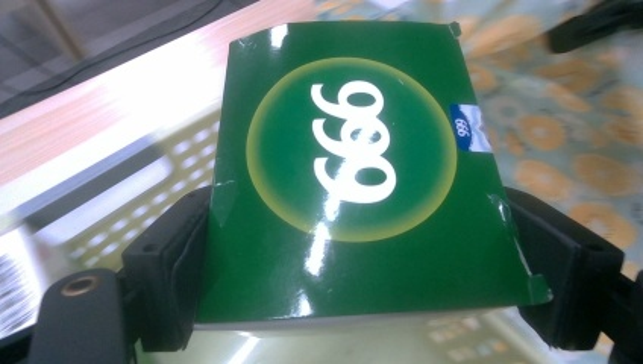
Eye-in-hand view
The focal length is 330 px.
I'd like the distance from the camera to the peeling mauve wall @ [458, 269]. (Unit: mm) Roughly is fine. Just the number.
No peeling mauve wall in view.
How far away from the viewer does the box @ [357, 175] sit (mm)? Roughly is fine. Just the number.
76
